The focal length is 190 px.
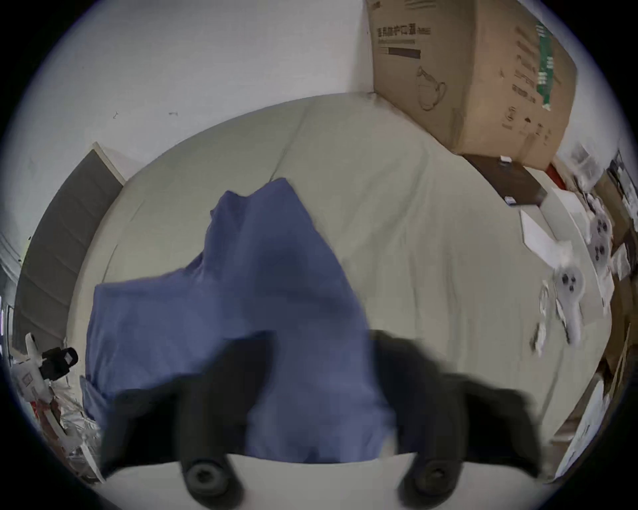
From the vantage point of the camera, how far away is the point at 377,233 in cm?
22.7

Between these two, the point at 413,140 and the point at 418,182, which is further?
the point at 413,140

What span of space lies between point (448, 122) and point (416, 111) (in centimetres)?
15.1

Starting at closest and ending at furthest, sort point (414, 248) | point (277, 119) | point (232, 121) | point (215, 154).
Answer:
point (414, 248), point (215, 154), point (277, 119), point (232, 121)

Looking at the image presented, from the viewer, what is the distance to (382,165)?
29.7 cm

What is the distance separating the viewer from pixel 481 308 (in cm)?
15.9

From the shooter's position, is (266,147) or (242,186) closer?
(242,186)

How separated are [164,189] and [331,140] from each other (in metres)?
0.485

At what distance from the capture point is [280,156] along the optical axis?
1.169 feet

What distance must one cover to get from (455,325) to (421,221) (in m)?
0.139

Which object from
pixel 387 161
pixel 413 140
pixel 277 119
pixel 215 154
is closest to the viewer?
pixel 387 161

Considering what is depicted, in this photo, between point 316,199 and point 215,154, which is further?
point 215,154

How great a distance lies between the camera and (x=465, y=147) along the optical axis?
0.961 feet

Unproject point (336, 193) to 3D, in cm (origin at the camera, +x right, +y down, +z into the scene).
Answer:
(2.6, -9.4, 27.3)

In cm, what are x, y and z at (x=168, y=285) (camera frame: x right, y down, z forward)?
(-25.4, 5.0, 25.1)

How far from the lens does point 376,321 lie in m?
0.176

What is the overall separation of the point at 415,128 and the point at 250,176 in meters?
0.424

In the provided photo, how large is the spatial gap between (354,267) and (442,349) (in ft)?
0.436

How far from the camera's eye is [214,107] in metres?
0.589

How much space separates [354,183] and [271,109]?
2.069 feet

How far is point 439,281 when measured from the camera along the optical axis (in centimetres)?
18.5

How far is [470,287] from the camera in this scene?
0.571ft

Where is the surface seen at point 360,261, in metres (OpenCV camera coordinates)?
(0.047, 0.007, 0.211)
